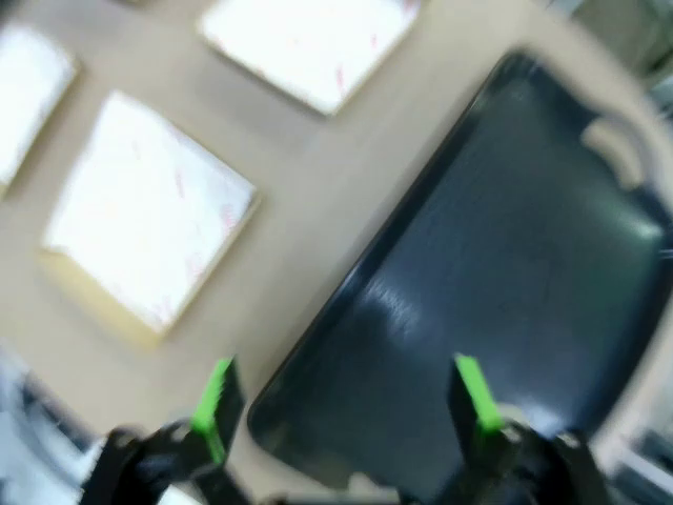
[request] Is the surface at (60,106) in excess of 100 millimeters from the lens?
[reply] Yes.
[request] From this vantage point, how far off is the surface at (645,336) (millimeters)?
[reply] About 283 millimeters.
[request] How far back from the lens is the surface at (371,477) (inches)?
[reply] About 10.9 inches.
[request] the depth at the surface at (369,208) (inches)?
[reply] About 10.7 inches.
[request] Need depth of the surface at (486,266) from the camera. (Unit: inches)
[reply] About 11.0 inches.
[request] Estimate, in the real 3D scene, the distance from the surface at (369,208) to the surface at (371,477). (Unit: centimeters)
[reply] About 21.3 centimeters.
